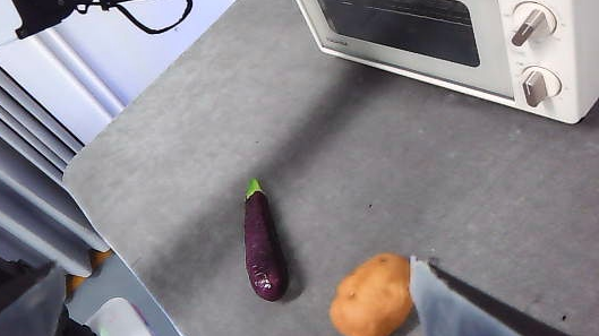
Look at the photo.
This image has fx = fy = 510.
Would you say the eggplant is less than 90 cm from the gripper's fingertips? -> Yes
